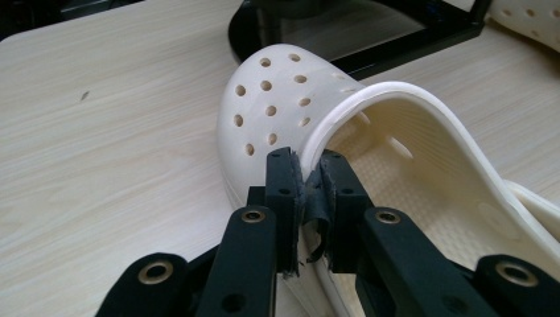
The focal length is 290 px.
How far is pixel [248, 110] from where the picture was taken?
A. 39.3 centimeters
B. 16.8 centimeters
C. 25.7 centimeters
B.
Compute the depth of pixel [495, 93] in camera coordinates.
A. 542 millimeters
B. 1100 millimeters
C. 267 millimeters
C.
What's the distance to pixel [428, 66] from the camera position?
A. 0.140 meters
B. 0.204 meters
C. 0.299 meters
C.
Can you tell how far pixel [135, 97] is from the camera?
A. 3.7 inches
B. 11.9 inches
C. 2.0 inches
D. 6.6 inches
B.
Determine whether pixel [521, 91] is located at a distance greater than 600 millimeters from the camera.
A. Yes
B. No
B.
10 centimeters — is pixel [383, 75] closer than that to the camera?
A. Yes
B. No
B.
